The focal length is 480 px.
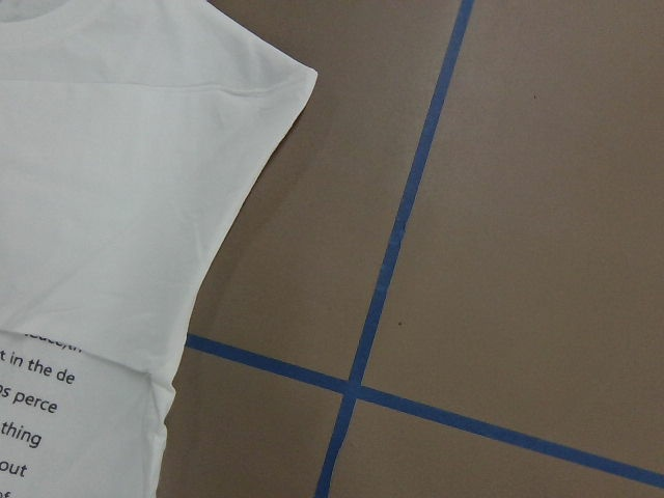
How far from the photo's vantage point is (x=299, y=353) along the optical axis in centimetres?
35.7

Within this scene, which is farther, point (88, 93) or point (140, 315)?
point (88, 93)

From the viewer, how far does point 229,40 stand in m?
0.39

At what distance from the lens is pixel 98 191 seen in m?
0.36

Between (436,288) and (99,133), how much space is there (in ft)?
0.94

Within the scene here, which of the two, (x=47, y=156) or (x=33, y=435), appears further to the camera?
(x=47, y=156)

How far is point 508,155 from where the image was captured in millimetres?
383

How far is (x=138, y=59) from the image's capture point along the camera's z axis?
1.248 feet

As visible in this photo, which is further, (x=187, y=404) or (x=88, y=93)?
(x=88, y=93)

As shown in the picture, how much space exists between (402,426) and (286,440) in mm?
85

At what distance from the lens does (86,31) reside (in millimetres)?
382

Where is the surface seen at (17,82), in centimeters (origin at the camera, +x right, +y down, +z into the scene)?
(-24.8, -12.9, 37.4)

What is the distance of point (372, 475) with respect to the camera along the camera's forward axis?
0.35 m

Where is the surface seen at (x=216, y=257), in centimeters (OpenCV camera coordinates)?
(-8.8, 0.8, 36.3)

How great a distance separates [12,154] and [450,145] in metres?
0.34

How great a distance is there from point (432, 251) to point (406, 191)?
0.168ft

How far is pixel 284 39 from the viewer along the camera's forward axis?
38.8cm

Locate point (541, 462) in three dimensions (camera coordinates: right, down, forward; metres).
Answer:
(0.153, 0.158, 0.353)

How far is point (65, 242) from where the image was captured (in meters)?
0.36

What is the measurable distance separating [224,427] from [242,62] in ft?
0.92

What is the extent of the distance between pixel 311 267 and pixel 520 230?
0.542ft
